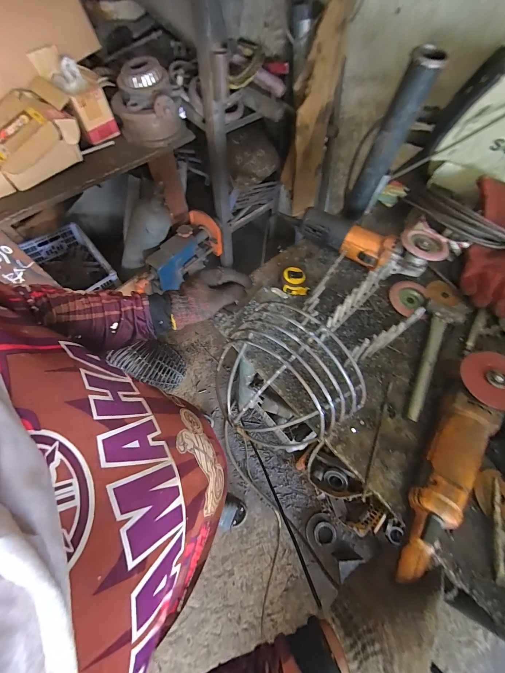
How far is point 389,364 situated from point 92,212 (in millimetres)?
1769

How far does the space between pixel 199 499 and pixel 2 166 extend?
1049mm

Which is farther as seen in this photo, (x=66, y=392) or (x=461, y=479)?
(x=461, y=479)

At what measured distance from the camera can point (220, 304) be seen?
455mm

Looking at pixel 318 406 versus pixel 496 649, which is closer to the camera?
pixel 318 406

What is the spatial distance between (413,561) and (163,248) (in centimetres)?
123.3

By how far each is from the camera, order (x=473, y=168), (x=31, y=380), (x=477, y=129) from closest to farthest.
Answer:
(x=31, y=380) → (x=477, y=129) → (x=473, y=168)

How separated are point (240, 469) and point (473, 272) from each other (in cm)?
108.7

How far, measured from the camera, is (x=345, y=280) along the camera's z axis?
588mm

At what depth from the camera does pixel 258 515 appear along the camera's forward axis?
44.44 inches

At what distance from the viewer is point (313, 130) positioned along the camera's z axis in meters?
0.915

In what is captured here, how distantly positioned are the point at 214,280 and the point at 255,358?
15.4 cm

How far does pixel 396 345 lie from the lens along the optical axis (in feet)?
1.721

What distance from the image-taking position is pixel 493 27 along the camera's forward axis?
64.4 cm

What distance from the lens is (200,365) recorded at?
55.93 inches

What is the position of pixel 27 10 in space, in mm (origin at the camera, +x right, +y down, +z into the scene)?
(-733, -1061, 897)

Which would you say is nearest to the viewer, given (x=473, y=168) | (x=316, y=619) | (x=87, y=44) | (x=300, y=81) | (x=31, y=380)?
(x=31, y=380)

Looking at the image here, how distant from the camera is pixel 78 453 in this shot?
0.209m

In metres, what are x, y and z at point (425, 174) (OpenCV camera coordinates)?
(0.440, -0.411, 0.701)

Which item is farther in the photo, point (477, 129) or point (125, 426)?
point (477, 129)

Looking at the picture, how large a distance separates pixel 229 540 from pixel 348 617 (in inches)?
38.52

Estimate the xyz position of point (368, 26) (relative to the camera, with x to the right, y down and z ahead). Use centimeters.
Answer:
(34.4, -92.3, 81.9)

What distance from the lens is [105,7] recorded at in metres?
1.157
